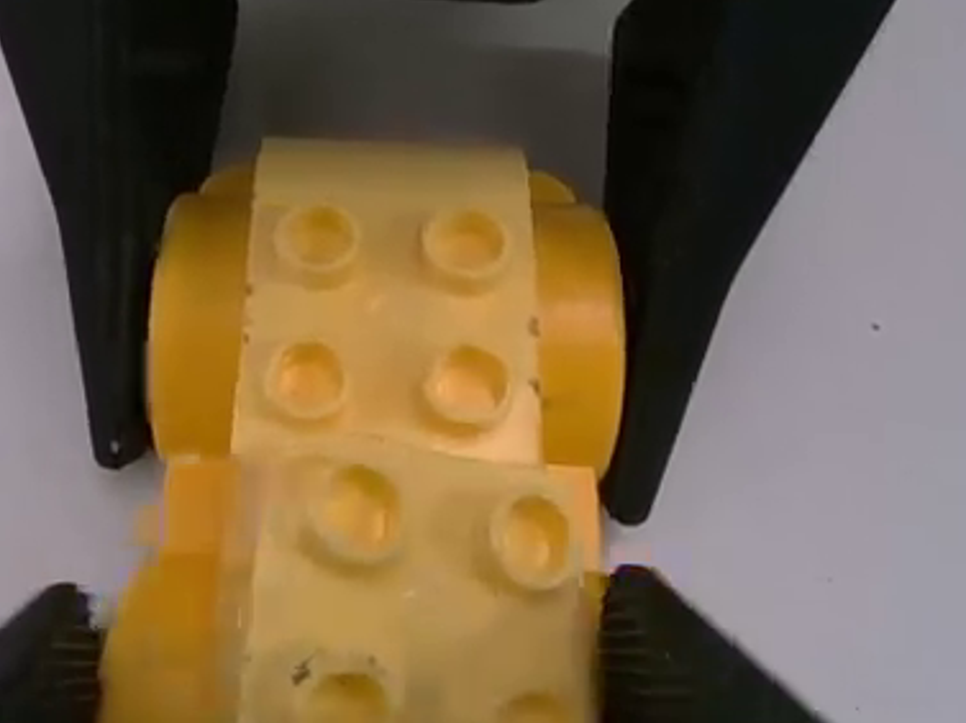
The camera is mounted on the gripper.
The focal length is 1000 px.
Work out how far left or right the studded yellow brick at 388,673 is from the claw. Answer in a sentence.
That's 0.3cm right.
